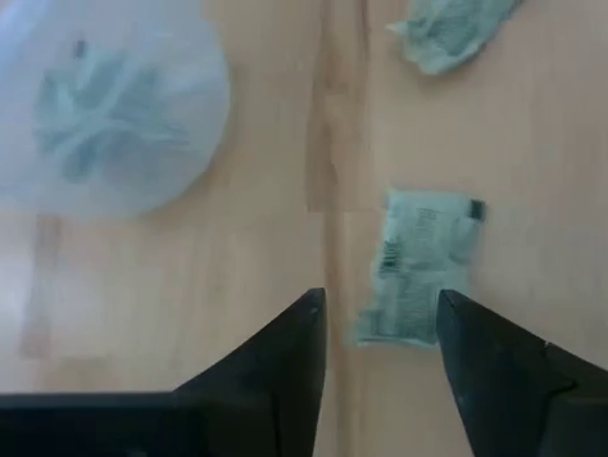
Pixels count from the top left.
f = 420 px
> The Stevia packet is how far from the camera in cm? Just the number.
12.2
> Which direction, left or right, aligns the end effector with the Stevia packet?
right
> How much up or down, in gripper terms, separates the jaws' aim from the Stevia packet in cm? Just the number. Count down as positive.
-0.5
